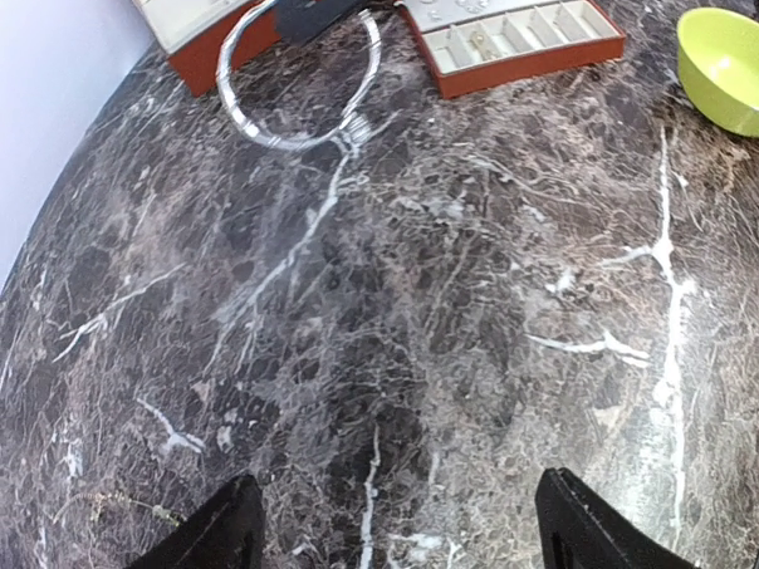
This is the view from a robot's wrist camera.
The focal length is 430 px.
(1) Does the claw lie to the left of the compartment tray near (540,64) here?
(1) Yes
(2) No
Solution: 1
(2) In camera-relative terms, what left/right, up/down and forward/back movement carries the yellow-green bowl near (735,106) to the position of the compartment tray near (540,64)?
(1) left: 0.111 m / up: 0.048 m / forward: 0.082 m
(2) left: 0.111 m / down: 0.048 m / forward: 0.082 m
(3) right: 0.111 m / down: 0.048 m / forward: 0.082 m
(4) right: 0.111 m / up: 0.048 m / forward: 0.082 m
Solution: 1
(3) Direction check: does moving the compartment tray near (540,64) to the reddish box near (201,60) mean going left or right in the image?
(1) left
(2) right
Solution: 1
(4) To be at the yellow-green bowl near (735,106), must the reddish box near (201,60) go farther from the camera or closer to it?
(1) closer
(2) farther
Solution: 1
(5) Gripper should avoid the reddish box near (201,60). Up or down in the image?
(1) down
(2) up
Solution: 1
